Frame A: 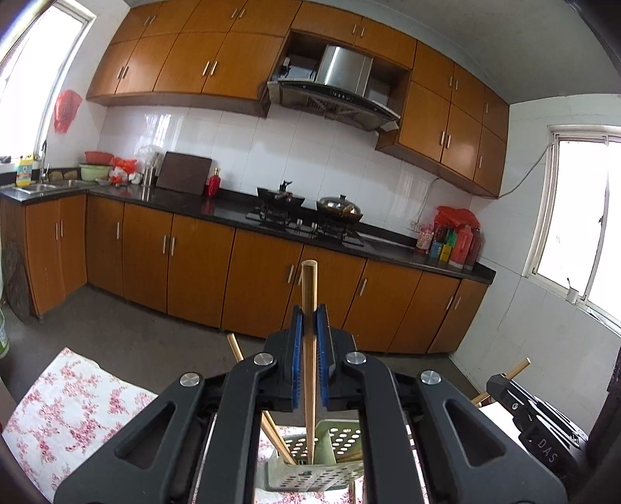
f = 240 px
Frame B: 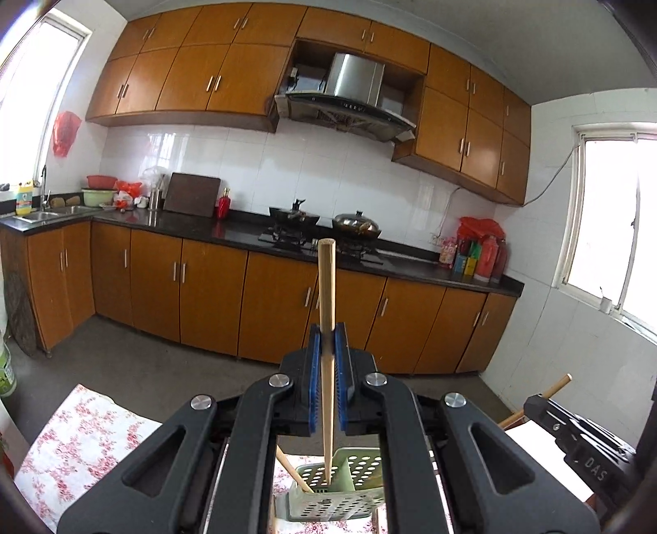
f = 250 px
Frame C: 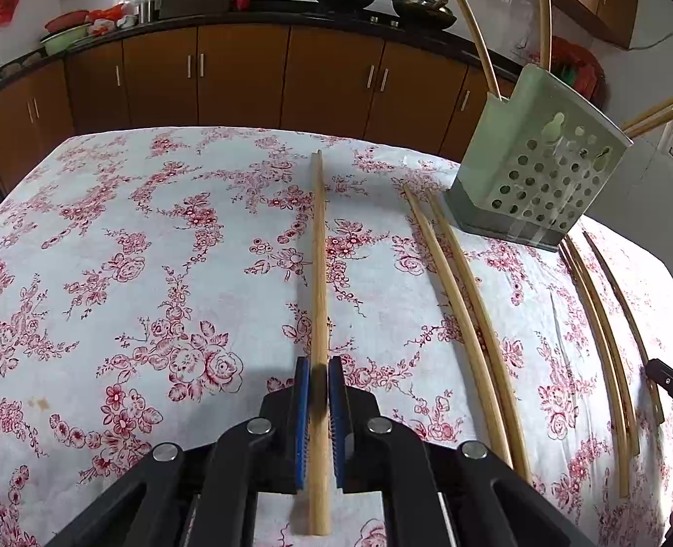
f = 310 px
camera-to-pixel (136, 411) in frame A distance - 0.24 meters.
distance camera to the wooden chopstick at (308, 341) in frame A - 0.12 meters.
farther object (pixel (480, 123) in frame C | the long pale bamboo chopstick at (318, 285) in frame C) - Pixel (480, 123) in frame C.
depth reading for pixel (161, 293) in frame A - 1.27 meters.
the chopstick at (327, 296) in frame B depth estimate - 0.11 meters.
